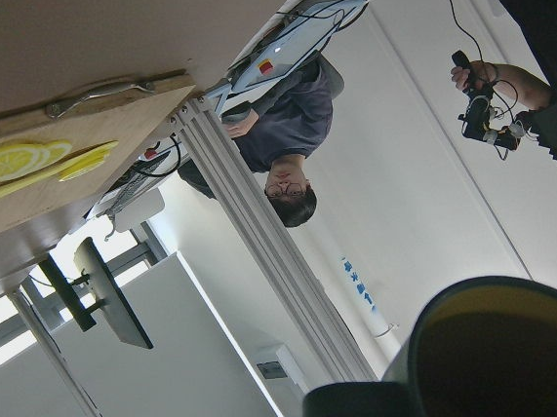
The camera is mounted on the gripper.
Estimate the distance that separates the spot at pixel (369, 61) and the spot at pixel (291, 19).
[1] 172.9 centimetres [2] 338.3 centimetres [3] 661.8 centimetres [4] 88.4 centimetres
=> [1] 172.9 centimetres
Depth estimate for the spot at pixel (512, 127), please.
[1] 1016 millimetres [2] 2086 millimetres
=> [1] 1016 millimetres
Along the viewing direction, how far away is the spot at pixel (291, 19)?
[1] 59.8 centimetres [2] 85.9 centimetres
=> [2] 85.9 centimetres
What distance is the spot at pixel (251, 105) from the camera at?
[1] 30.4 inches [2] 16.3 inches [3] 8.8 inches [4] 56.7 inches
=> [4] 56.7 inches
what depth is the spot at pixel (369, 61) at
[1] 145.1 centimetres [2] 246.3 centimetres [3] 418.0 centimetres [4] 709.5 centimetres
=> [2] 246.3 centimetres
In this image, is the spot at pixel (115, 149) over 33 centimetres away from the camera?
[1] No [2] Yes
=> [2] Yes
